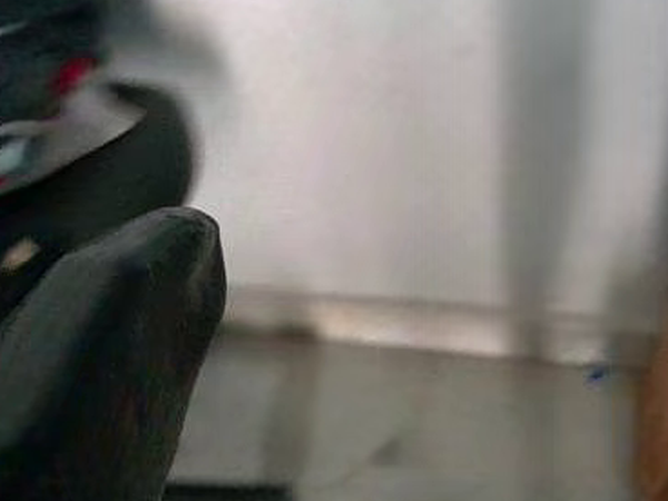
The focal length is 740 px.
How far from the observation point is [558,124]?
70.1 cm

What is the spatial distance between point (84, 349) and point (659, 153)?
28.31 inches

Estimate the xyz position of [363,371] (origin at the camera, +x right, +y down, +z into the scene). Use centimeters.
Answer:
(3.8, 15.5, 96.9)

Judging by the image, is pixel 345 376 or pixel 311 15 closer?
pixel 311 15

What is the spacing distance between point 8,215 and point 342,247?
1.370ft

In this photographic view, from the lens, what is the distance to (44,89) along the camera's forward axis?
0.592 m

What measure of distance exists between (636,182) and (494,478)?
37.6cm

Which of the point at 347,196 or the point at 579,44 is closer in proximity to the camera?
the point at 579,44

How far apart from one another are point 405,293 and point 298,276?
0.139m

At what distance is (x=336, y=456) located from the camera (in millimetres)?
901

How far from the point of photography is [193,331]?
9.6 centimetres

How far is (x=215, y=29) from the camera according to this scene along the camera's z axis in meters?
0.733

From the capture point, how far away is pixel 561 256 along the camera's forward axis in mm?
817

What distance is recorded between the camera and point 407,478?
0.871 metres

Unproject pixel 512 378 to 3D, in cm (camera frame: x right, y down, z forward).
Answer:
(22.3, 16.1, 92.2)

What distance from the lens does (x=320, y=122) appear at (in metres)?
0.777

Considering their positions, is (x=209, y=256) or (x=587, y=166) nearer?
(x=209, y=256)

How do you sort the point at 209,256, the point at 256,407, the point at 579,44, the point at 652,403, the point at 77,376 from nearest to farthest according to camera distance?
the point at 77,376 < the point at 209,256 < the point at 579,44 < the point at 652,403 < the point at 256,407

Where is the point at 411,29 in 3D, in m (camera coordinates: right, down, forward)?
(0.070, -0.204, 0.672)

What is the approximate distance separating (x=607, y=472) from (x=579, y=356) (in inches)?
5.53

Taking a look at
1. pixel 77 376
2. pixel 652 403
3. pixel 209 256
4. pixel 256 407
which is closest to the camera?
pixel 77 376

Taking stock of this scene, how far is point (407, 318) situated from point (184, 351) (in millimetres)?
862

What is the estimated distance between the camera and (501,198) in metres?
0.784
